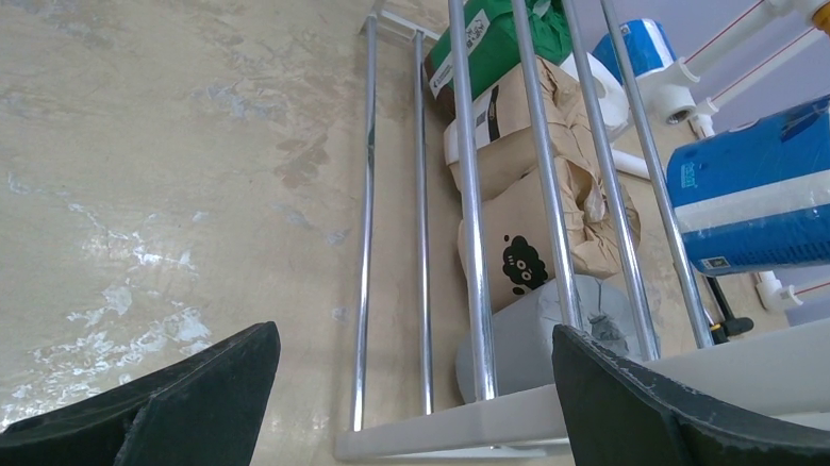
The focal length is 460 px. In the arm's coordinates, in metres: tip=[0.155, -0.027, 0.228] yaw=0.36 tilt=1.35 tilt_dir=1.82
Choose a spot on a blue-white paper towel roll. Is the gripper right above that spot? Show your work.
Blue-white paper towel roll: pixel (774, 206)
Spot straight below the gripper: (272, 420)
Gap right in the image: about 0.237 m
Gap up in the image: about 0.115 m
Image right, in the arm's axes = (cos(yaw), sin(yaw)) = (cos(0.36), sin(0.36)) = (0.936, 0.352)
Image up, in the arm's axes = (-sin(yaw), cos(yaw)) = (-0.352, 0.936)
Move = gap right * image right + gap up * image up = 0.237 * (0.936, 0.352) + 0.115 * (-0.352, 0.936) = (0.181, 0.191) m
Target = tip + move = (0.155, -0.027) + (0.181, 0.191) = (0.336, 0.164) m
Length of the move = sqrt(0.181^2 + 0.191^2) = 0.263 m
Lined up (within 0.02 m)? 0.263 >= 0.02, so no
